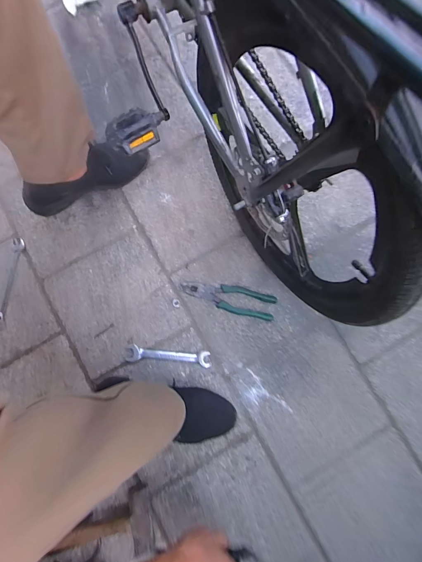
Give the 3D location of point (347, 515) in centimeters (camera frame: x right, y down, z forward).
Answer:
(25.8, 44.2, 61.7)

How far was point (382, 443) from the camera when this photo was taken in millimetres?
640

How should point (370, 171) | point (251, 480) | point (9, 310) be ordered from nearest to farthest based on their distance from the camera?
point (370, 171) → point (251, 480) → point (9, 310)

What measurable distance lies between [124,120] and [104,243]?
0.892 ft

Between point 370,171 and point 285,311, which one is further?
point 285,311

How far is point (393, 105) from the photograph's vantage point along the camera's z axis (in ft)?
0.810

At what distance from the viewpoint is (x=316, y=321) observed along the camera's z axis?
69.4 centimetres

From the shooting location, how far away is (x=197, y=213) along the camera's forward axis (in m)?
0.734

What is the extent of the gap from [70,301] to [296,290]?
0.477 m

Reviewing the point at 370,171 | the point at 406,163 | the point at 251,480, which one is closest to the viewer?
the point at 406,163

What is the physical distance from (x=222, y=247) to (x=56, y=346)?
0.411 m

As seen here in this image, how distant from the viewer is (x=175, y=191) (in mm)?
747

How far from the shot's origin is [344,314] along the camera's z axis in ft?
1.648

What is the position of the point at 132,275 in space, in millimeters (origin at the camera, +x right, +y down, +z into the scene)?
(-173, -12, 719)

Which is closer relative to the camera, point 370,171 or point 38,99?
point 370,171

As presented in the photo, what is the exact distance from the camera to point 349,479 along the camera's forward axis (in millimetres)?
630

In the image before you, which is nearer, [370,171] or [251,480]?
[370,171]

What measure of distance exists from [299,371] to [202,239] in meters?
0.346

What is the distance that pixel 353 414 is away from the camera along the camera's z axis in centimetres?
65.3

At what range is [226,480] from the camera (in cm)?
63.8

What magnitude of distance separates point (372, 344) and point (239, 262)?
324mm

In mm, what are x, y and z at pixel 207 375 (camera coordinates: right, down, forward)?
(-7, 196, 678)

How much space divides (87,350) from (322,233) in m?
0.566
